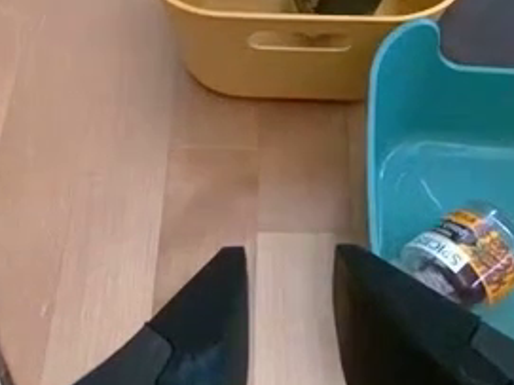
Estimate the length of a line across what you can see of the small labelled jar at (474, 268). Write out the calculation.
True size: about 3.9 cm
Edges: (438, 222), (499, 299)
Size in pixels = sqrt((499 - 438)^2 + (299 - 222)^2) = 98 px
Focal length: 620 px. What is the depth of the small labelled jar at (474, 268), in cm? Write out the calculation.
Depth = focal length * true size / size in pixels = 620 * 3.9 / 98 = 24.7 cm
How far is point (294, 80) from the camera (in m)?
0.322
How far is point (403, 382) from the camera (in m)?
0.075
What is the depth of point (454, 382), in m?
0.063
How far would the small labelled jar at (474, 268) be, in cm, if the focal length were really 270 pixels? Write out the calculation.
Depth = focal length * true size / size in pixels = 270 * 3.9 / 98 = 10.7 cm
